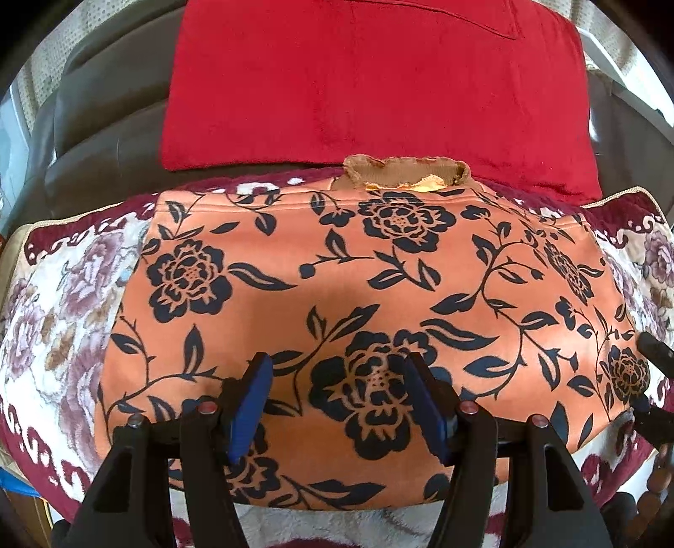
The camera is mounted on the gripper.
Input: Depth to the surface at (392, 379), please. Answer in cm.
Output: 12.8
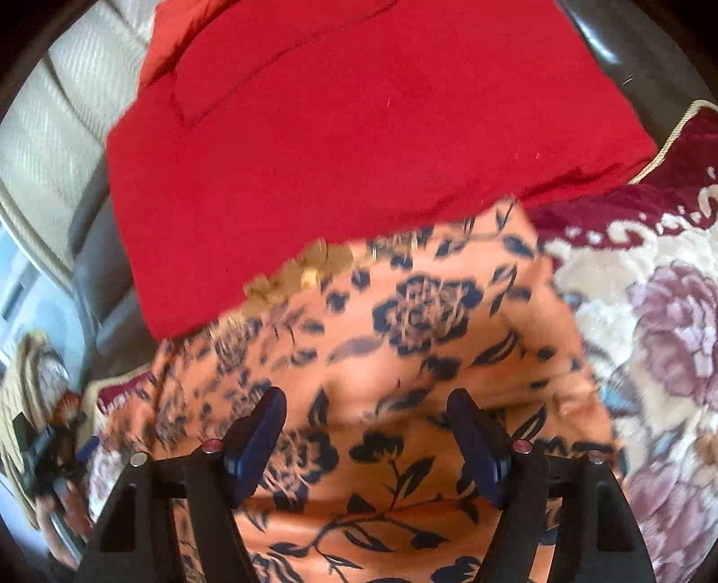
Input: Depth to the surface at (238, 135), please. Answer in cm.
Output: 25.8
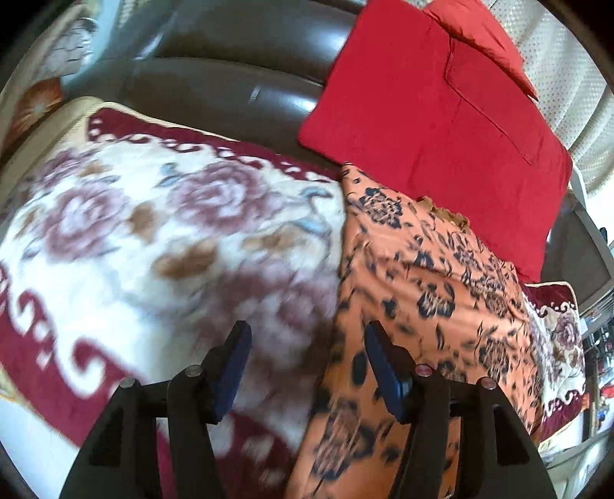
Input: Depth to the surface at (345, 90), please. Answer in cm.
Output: 33.8
